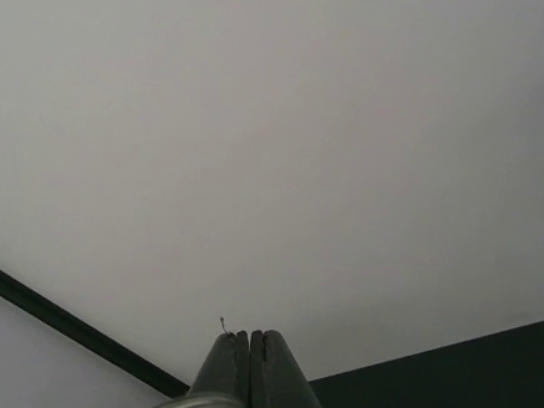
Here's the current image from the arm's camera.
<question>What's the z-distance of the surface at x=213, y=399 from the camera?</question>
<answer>I'd estimate 65mm.</answer>
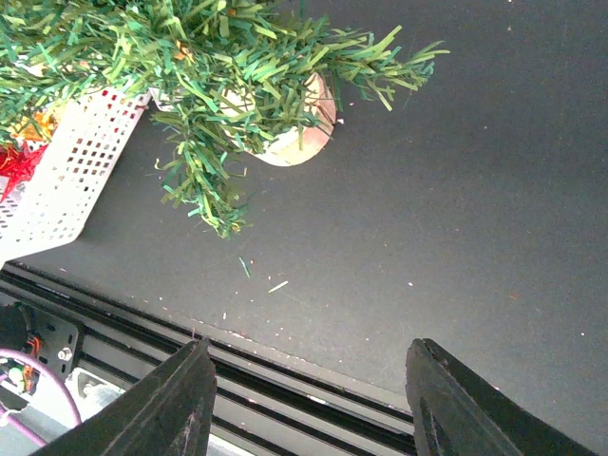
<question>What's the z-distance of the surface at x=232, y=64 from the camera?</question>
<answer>I'd estimate 123mm.</answer>
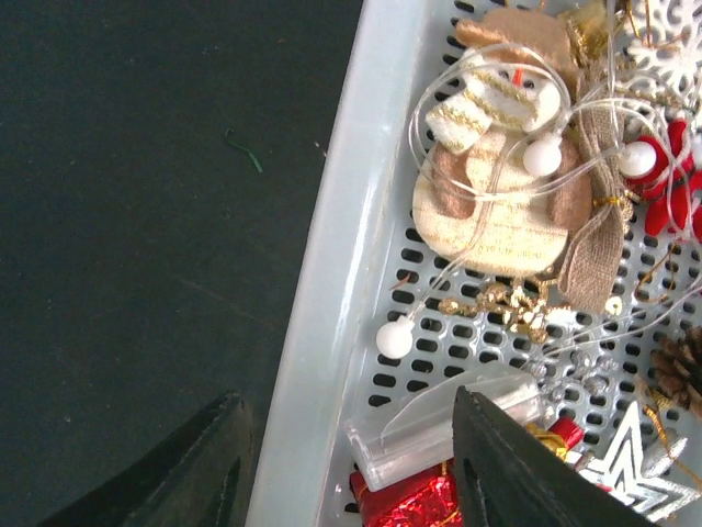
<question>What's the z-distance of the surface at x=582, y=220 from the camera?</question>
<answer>I'd estimate 195mm.</answer>
